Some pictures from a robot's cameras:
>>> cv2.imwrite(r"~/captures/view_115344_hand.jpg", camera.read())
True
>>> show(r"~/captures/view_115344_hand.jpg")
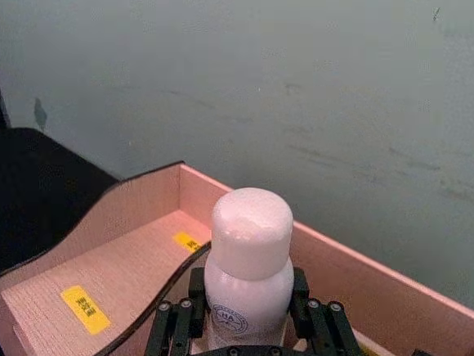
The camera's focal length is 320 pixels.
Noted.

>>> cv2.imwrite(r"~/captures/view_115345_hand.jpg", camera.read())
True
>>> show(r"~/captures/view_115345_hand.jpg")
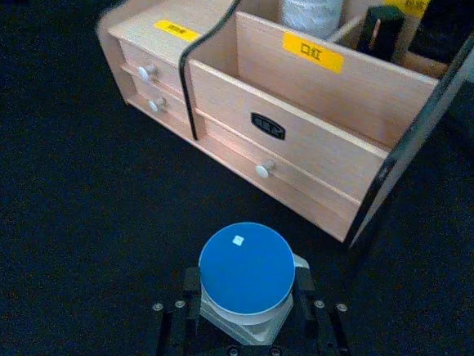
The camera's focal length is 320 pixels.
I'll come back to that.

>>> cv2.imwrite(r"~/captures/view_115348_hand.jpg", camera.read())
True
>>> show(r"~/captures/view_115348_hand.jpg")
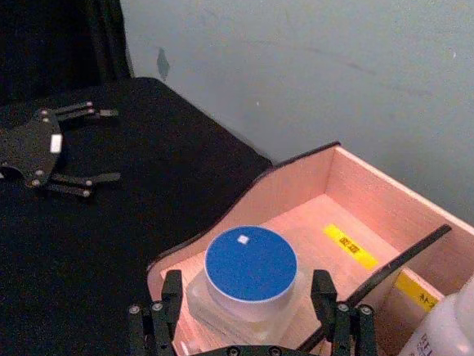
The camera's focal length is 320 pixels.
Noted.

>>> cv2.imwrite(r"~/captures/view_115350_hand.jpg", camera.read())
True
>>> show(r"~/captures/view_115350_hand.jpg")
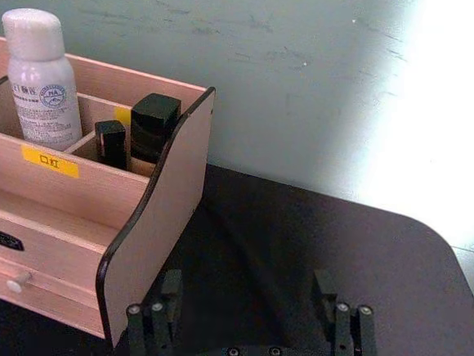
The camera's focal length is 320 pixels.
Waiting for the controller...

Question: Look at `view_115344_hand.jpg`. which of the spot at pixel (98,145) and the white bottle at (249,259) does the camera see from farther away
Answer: spot at pixel (98,145)

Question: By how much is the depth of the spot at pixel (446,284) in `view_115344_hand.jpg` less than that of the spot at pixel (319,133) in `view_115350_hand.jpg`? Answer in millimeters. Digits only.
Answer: 124

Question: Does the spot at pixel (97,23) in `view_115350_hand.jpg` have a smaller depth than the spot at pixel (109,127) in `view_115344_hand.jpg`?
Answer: yep

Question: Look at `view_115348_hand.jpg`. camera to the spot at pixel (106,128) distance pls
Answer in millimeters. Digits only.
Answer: 587

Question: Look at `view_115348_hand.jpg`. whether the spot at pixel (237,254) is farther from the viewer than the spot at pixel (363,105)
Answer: nope

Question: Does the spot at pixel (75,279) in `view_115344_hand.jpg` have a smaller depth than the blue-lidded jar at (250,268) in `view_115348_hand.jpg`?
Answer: nope

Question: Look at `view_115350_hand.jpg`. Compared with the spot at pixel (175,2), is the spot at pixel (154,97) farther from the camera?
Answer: nope

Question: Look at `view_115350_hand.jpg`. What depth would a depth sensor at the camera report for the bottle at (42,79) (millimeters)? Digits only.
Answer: 225

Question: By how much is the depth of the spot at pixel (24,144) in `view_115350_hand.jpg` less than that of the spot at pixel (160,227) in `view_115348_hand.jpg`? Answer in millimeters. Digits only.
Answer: 152

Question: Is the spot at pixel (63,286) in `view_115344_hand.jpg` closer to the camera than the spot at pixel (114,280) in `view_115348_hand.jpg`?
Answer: yep

